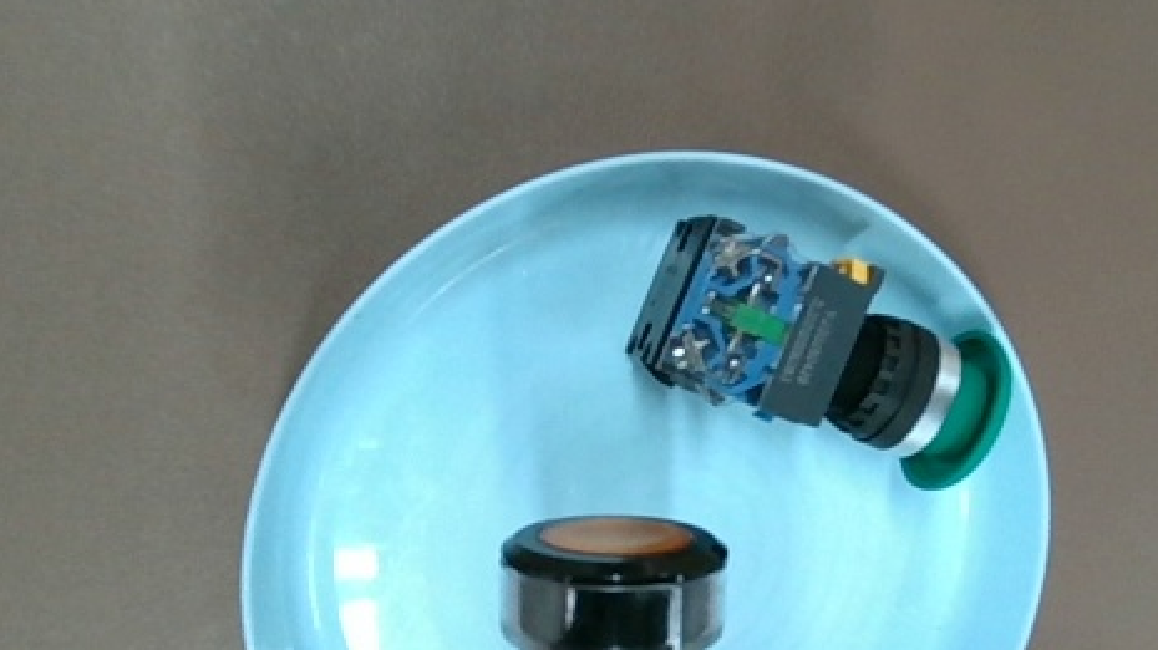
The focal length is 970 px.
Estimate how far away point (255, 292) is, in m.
0.20
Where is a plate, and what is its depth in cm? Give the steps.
Position in the image: (471, 404)
Edge pixels: (258, 477), (1047, 514)
Size in pixels = √((1047 - 258)² + (514 - 477)²) = 790 px
True size ≈ 17.8 cm
Depth = focal length × true size / size in pixels = 970 × 17.8 / 790 = 21.9 cm
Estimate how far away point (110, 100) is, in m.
0.18
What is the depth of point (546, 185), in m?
0.19
